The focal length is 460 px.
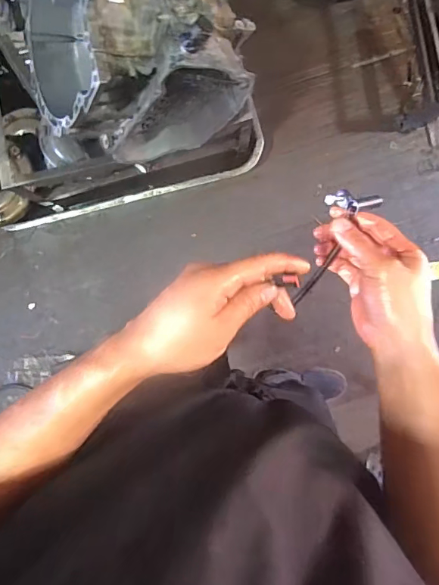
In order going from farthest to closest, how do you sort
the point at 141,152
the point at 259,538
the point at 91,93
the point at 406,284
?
the point at 141,152 → the point at 91,93 → the point at 406,284 → the point at 259,538

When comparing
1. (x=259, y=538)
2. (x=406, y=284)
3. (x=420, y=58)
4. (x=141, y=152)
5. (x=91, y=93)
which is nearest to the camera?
(x=259, y=538)

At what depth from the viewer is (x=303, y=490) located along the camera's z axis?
354mm

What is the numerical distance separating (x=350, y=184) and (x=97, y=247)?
2.572ft

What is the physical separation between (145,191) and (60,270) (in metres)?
0.36

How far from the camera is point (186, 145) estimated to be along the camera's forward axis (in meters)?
1.02

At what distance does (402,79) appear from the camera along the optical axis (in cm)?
137.1

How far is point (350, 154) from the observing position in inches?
54.14

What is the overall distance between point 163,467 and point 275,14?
136.8cm

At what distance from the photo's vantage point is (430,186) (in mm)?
1359

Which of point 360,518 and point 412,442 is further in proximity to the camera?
point 412,442

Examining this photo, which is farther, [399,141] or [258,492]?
[399,141]

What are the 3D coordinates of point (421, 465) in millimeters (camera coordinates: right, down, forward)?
(163, 137, 423)

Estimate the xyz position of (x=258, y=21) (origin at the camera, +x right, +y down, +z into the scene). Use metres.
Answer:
(0.117, -0.819, 1.297)

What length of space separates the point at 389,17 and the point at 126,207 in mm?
1004

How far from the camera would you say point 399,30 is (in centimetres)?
137.9

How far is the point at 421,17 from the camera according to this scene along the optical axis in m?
1.30

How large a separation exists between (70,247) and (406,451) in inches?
44.96

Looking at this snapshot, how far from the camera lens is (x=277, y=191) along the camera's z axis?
1.40 m

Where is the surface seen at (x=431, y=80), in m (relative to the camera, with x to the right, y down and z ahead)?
(0.616, -0.627, 1.332)

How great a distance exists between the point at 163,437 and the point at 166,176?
0.99 metres

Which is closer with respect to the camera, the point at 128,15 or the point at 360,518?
the point at 360,518

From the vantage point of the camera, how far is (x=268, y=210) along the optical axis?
1410 millimetres
